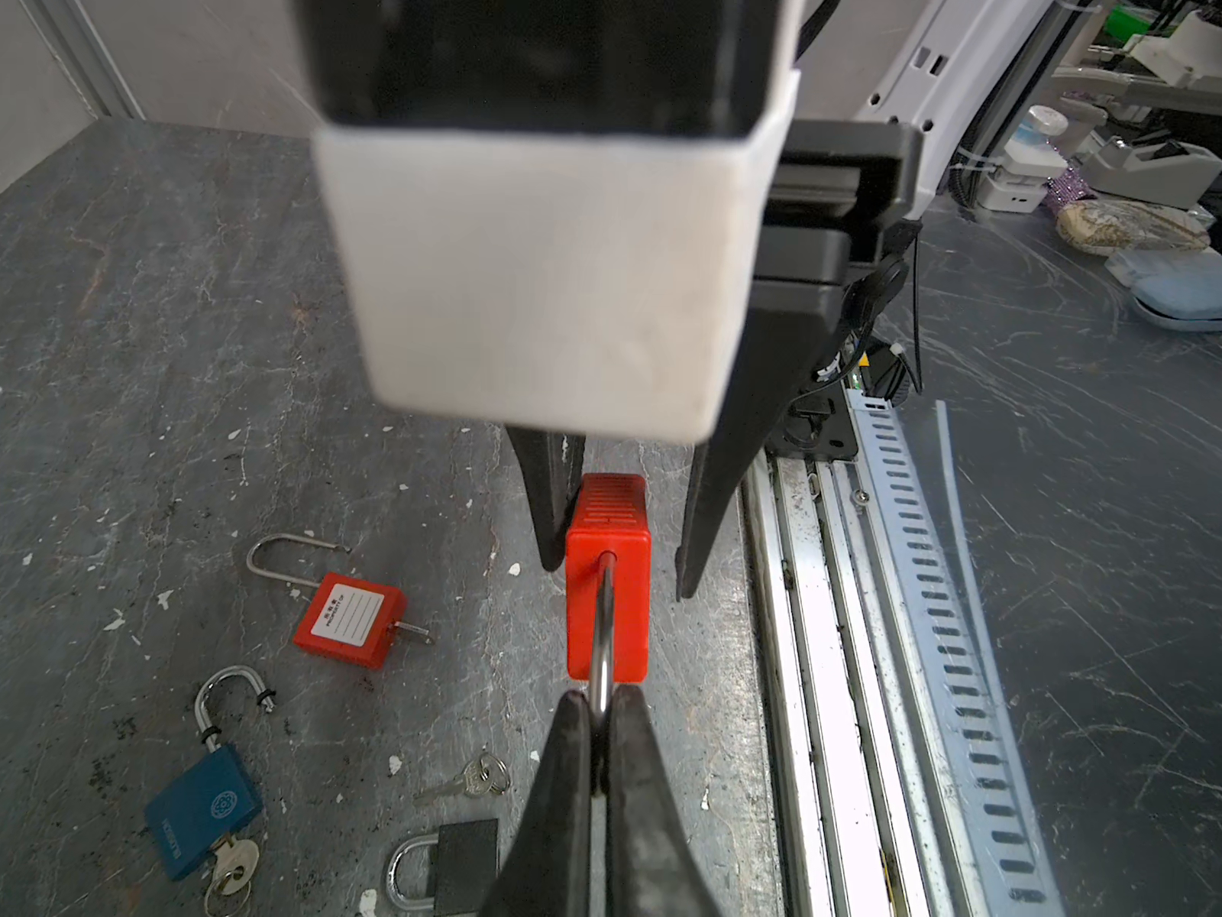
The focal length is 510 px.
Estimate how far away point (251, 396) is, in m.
0.388
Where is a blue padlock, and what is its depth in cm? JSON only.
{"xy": [208, 804], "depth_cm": 23.8}
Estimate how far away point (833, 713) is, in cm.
29.4
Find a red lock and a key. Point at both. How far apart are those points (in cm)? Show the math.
Red lock: at (610, 517), depth ≈ 12.8 cm
Key: at (483, 778), depth ≈ 26.3 cm
Gap across the image ≈ 15.8 cm
Depth gap = 26.3 - 12.8 = 13.5 cm
Straight-line distance = √(gap across the image² + depth gap²) = √(15.8² + 13.5²) = 20.8 cm
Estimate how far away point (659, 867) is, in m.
0.060
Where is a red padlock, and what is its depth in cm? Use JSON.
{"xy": [350, 625], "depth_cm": 28.1}
